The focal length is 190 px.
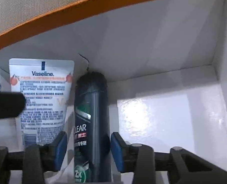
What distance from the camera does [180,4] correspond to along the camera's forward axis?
5.45 inches

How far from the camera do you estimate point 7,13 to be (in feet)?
0.821

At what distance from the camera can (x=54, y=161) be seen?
88 millimetres

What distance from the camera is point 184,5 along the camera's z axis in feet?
0.455

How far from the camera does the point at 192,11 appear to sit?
144 mm

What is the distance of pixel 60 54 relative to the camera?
7.04 inches

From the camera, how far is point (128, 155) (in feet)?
0.315

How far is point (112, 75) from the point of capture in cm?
21.6

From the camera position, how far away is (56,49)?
0.565 feet
